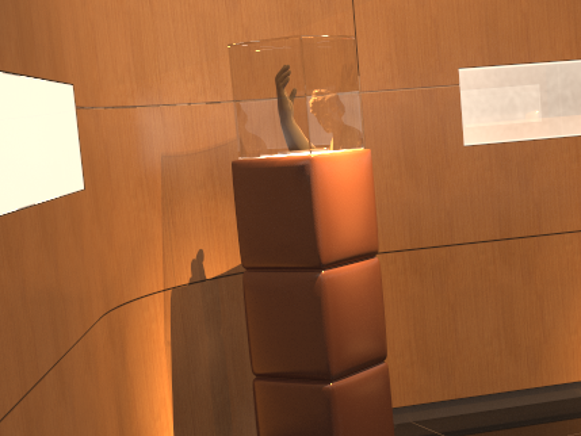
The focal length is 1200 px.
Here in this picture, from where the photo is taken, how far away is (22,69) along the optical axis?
3.85m

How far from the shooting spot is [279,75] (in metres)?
5.15

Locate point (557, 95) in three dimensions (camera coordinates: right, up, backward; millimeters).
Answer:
(1426, 655, -6376)

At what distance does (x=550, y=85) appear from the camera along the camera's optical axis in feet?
20.9

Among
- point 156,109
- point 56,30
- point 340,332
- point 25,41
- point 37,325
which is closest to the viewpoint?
point 37,325

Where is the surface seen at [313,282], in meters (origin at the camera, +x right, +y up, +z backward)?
(0.10, -0.28, -5.13)

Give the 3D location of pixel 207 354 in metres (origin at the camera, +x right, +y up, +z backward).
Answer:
(-0.39, -0.65, -5.76)

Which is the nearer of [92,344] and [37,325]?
[37,325]

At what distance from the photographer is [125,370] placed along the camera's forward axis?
5127mm

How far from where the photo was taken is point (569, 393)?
6.55 meters

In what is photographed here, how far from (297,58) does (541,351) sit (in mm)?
2356

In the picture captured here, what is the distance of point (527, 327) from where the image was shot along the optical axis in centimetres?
642

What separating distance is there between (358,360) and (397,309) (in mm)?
1040

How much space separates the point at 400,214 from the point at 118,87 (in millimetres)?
1725

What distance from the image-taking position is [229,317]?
5868 mm

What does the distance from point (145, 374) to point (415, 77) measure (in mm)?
2108

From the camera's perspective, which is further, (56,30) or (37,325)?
(56,30)

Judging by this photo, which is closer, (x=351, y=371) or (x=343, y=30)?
(x=351, y=371)

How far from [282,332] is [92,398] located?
1.05 meters

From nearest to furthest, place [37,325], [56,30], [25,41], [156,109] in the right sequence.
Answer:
[37,325] → [25,41] → [56,30] → [156,109]

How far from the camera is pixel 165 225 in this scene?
5545 millimetres

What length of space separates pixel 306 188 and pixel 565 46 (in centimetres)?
205

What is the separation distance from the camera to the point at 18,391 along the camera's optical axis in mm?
3370
